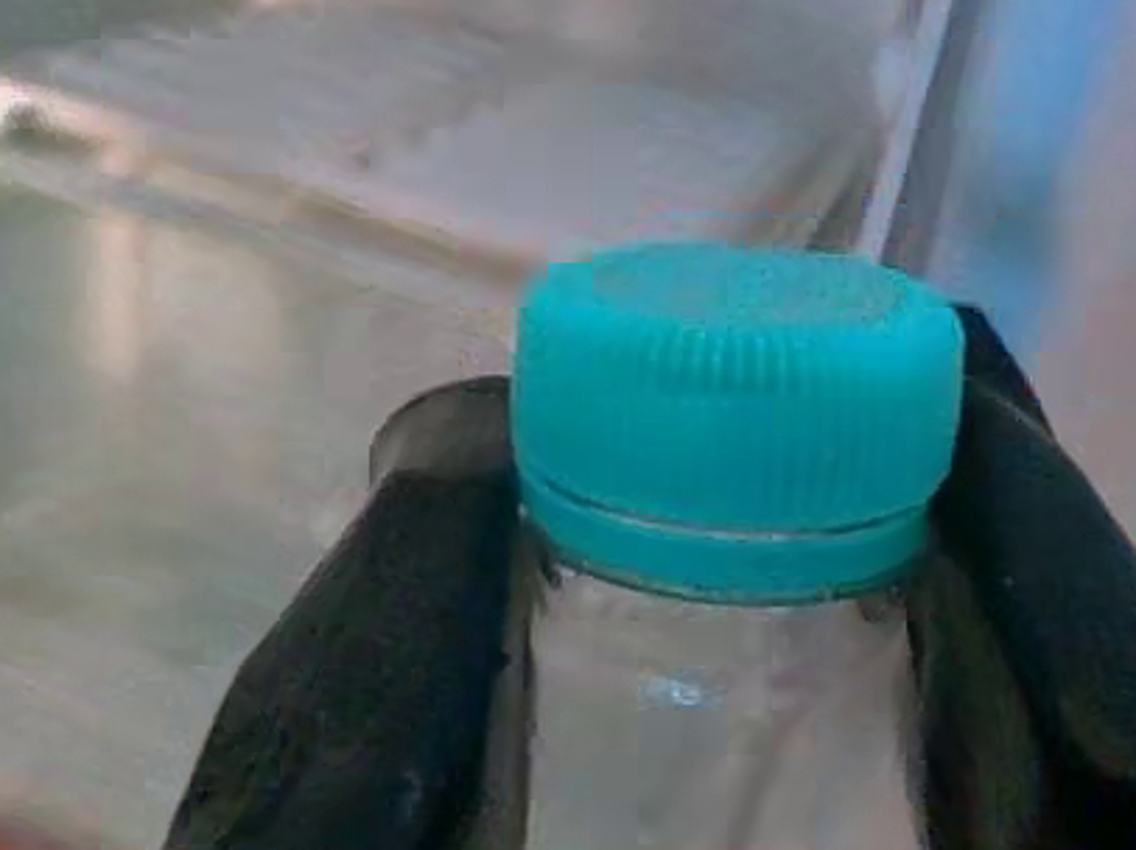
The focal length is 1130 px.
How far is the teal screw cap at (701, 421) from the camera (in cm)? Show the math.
Physical size ≈ 2.9 cm
Edge pixels: (514, 407), (955, 442)
Size in pixels = sqrt((955 - 514)^2 + (442 - 407)^2) = 442 px
Depth = focal length * physical size / size in pixels = 1130 * 2.9 / 442 = 7.4 cm
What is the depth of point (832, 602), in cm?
7.3
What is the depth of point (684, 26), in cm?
51.3
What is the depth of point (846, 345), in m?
0.068
